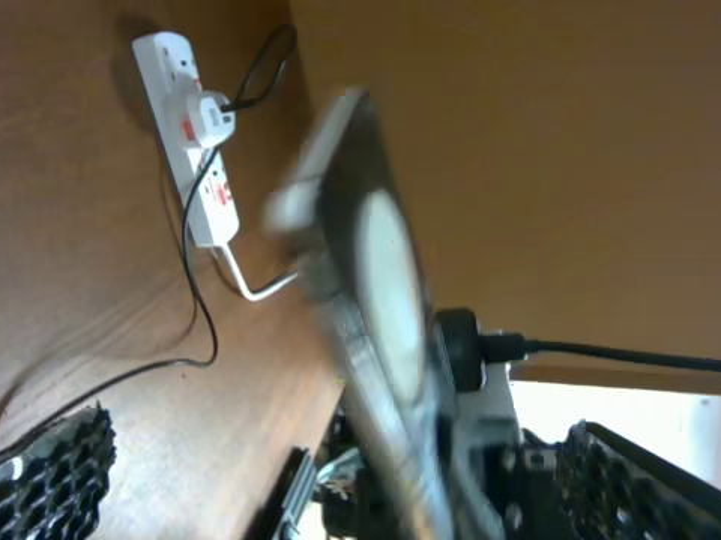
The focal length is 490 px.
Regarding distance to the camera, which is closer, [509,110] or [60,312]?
[60,312]

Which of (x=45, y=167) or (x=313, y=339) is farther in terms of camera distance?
(x=313, y=339)

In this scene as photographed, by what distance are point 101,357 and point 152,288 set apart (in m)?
0.082

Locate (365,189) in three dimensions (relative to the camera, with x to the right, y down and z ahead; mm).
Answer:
(1, -19, 113)

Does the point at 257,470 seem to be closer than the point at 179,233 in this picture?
No

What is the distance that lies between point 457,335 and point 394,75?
626 millimetres

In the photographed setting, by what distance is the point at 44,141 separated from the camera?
34.6 centimetres

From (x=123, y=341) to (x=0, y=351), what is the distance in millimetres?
104

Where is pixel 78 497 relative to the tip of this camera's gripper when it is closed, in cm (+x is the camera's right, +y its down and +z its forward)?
(-4.6, 0.6, -1.2)

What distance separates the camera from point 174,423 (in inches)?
18.00

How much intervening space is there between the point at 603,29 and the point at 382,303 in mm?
734

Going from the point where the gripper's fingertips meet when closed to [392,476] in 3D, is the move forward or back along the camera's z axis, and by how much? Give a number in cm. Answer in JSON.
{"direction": "forward", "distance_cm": 2.2}

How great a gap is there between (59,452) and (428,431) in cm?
9.1

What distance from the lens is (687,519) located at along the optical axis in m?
0.066

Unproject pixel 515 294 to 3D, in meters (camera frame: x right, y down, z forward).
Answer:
(0.270, 0.043, 0.858)

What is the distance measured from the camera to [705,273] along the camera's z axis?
75.3 cm

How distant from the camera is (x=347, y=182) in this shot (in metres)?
0.101

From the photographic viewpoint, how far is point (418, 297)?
15.0 centimetres

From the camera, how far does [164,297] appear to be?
455 millimetres

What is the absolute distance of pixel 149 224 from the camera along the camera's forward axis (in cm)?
44.2

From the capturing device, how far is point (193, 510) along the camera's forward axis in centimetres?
47.3

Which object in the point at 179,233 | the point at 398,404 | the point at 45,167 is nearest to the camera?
the point at 398,404

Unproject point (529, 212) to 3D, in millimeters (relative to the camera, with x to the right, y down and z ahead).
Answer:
(272, -93, 796)

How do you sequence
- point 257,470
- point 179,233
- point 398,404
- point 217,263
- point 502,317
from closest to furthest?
point 398,404 → point 179,233 → point 217,263 → point 257,470 → point 502,317

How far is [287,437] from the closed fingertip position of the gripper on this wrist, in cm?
62.0

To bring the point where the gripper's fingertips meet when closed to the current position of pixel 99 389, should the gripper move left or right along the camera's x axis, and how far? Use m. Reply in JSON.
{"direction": "left", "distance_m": 0.202}

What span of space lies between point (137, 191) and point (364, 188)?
380 mm
